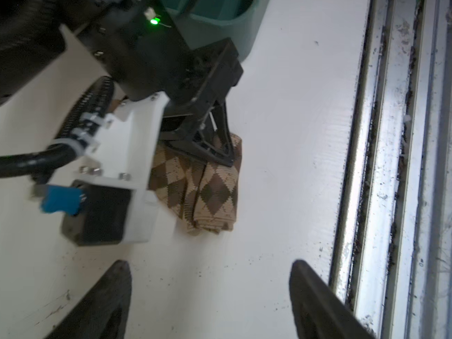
distance, fingertips to the sock @ (203, 186) ... 12.3 cm
